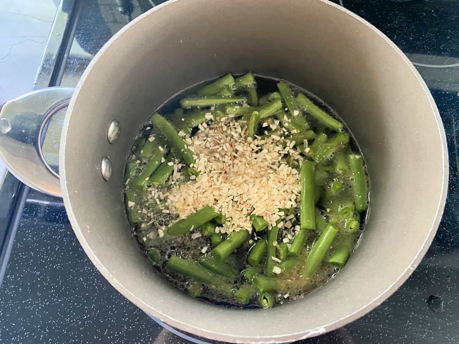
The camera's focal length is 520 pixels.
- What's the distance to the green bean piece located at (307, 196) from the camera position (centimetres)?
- Looks like 31.2 centimetres.
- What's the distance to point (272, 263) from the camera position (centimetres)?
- Looks like 30.5 centimetres.
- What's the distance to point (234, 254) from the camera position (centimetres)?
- Looks like 31.3 centimetres.
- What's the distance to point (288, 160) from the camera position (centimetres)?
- Looks like 33.2 centimetres.
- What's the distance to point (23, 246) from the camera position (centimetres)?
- Looks like 31.8 centimetres.
